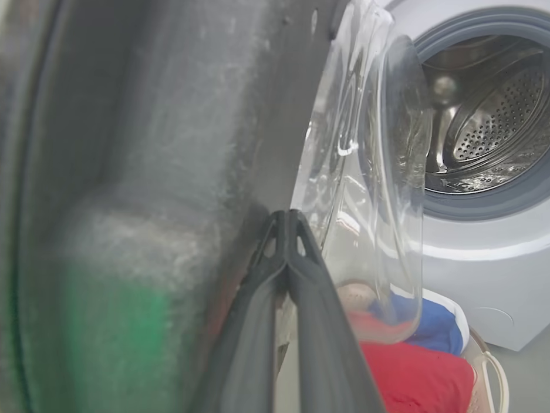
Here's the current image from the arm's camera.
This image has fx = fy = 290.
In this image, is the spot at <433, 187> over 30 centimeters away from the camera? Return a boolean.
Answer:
true
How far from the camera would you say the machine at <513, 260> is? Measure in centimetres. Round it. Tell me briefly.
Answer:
Close to 49 centimeters.
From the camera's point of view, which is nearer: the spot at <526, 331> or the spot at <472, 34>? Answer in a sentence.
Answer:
It's the spot at <472, 34>.
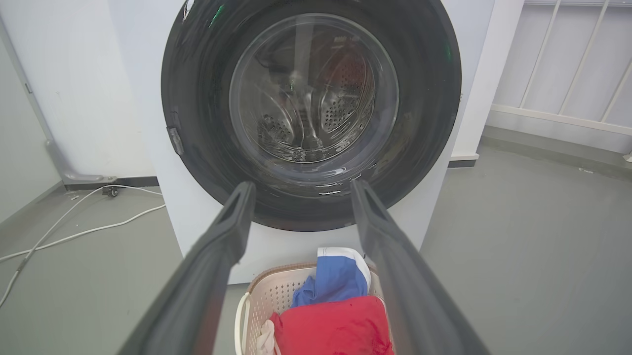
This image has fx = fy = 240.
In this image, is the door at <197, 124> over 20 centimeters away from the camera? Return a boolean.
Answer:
true
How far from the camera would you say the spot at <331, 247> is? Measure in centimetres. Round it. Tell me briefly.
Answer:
Close to 60 centimeters.
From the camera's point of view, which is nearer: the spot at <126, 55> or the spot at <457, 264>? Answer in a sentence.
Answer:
It's the spot at <126, 55>.
